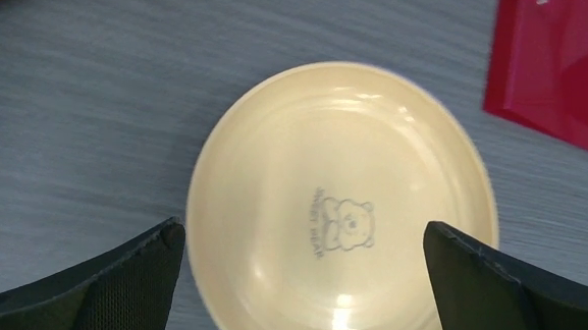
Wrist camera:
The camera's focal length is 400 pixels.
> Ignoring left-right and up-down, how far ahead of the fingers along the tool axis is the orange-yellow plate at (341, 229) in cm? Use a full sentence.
Along the gripper's pointing direction, the orange-yellow plate lies ahead of the fingertips by 6.0 cm.
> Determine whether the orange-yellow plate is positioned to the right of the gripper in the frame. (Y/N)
Y
